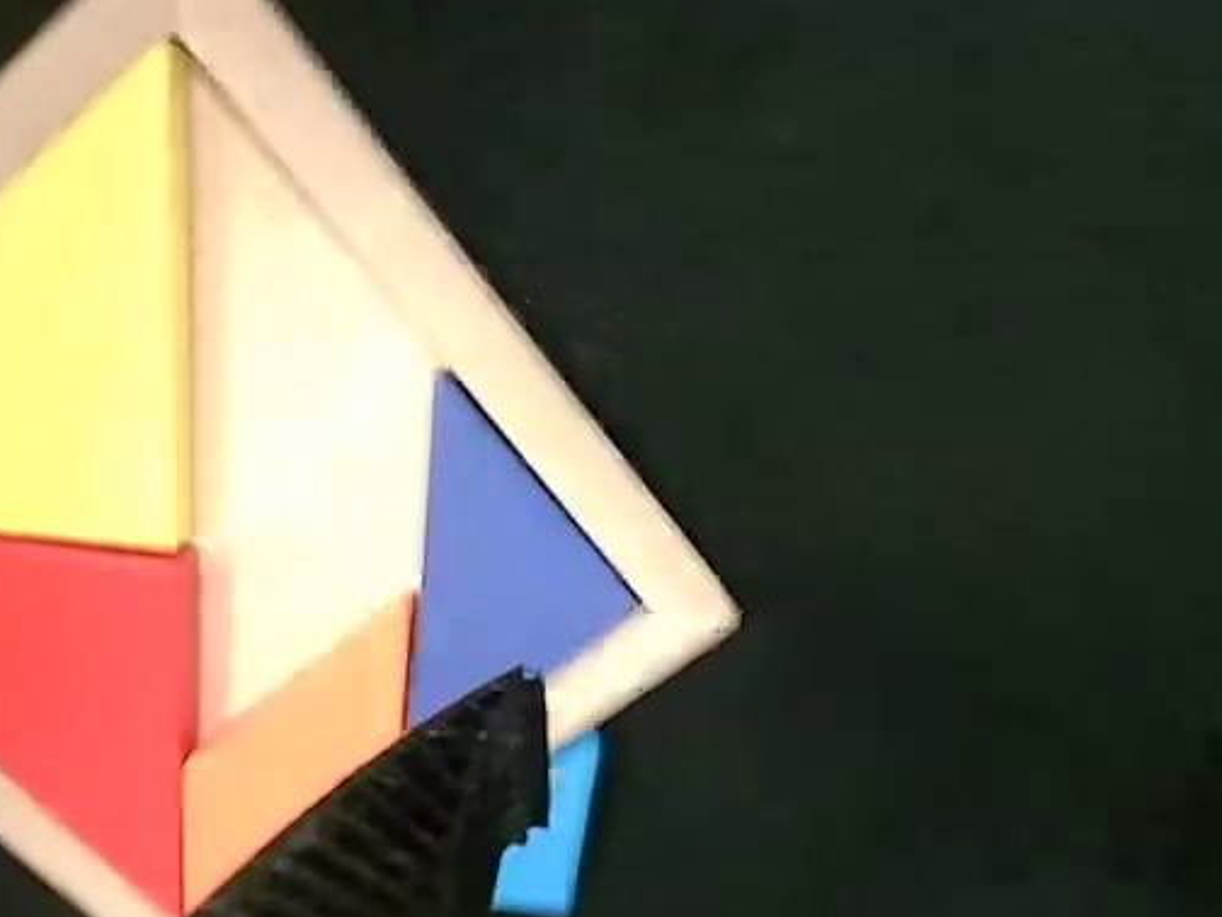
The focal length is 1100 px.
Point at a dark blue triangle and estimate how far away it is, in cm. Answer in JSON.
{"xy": [522, 588], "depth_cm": 17.9}
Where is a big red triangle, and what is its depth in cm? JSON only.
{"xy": [52, 648], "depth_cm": 17.4}
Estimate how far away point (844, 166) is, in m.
0.17
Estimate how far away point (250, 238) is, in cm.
16.0
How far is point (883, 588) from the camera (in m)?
0.19
